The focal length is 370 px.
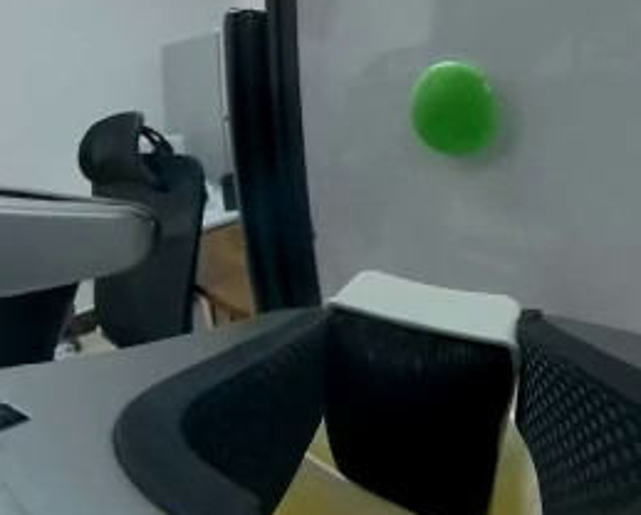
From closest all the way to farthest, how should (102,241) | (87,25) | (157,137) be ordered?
1. (102,241)
2. (157,137)
3. (87,25)

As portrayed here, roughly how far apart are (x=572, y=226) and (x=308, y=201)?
0.121 meters

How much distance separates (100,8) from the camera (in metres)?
1.925

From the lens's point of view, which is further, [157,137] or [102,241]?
[157,137]

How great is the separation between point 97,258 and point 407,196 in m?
0.132

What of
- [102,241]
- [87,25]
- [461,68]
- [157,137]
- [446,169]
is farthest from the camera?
[87,25]

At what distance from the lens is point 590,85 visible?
3.39 inches

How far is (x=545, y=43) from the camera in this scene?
0.090 metres

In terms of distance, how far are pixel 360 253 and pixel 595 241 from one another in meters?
0.102

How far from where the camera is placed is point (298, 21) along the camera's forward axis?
157 millimetres

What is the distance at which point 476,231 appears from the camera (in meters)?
0.134

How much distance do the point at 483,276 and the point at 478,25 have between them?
96 millimetres

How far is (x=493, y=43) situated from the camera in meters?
0.102

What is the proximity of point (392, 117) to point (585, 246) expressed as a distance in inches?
3.53

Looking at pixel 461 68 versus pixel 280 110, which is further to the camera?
pixel 280 110

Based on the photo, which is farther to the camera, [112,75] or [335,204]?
[112,75]

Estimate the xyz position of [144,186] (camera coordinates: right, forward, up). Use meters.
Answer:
(-0.425, 0.902, 0.147)

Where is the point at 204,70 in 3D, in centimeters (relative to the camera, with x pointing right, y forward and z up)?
(-69.7, 194.8, 98.5)

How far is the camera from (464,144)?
0.117 m

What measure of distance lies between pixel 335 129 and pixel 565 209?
0.342 feet

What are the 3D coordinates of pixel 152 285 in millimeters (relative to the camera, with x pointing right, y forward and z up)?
(-399, 936, -80)

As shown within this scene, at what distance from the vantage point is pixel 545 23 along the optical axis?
87 mm

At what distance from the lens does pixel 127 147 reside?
88.4 centimetres
